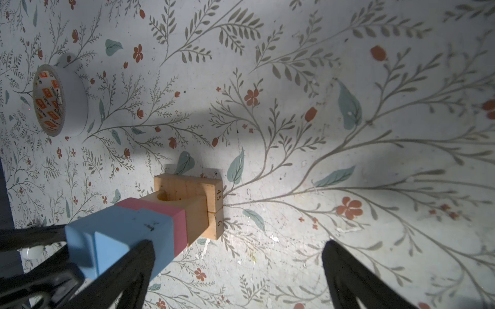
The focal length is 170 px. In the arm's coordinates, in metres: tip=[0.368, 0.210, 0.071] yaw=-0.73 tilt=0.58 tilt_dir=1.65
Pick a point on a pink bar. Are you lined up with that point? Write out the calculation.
Pink bar: at (131, 203)
Going straight down, the gripper lands at: (267, 207)
Error right in the picture ≈ -0.096 m
Error up in the picture ≈ 0.008 m
Picture right, in the arm's axes = (cos(yaw), sin(yaw)) = (cos(-0.73), sin(-0.73)) = (0.745, -0.667)
Picture up, in the arm's axes = (-sin(yaw), cos(yaw)) = (0.667, 0.745)
Move = error right × picture right + error up × picture up = -0.096 × (0.745, -0.667) + 0.008 × (0.667, 0.745) = (-0.066, 0.070) m
New position = tip + move = (0.368, 0.210) + (-0.066, 0.070) = (0.302, 0.280) m
Distance to move = √((-0.066)² + 0.070²) = 0.096 m
Lined up (within 0.02 m)? 0.096 ≥ 0.02, so no
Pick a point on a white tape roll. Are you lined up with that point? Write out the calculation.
White tape roll: at (50, 110)
Going straight down, the gripper lands at: (267, 207)
Error right in the picture ≈ -0.337 m
Error up in the picture ≈ 0.096 m
Picture right, in the arm's axes = (cos(yaw), sin(yaw)) = (cos(-0.73), sin(-0.73)) = (0.745, -0.667)
Picture up, in the arm's axes = (-sin(yaw), cos(yaw)) = (0.667, 0.745)
Move = error right × picture right + error up × picture up = -0.337 × (0.745, -0.667) + 0.096 × (0.667, 0.745) = (-0.187, 0.296) m
New position = tip + move = (0.368, 0.210) + (-0.187, 0.296) = (0.181, 0.506) m
Distance to move = √((-0.187)² + 0.296²) = 0.350 m
Lined up (within 0.02 m)? 0.350 ≥ 0.02, so no
